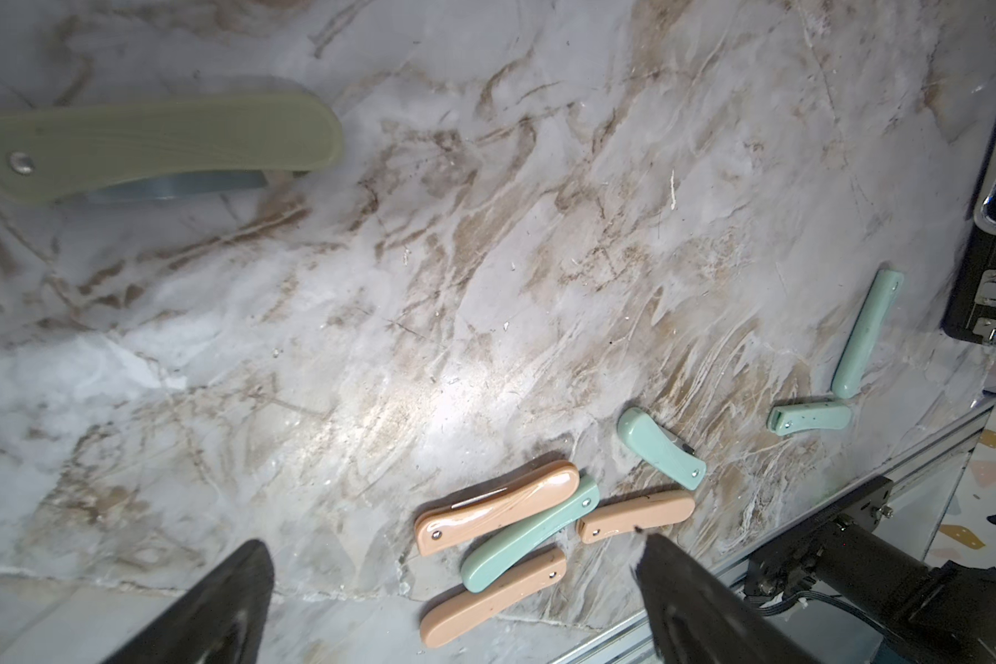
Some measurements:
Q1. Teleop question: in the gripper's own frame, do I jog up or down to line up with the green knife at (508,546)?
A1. down

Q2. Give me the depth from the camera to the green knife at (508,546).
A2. 0.216 metres

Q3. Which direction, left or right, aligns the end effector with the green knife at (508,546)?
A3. right

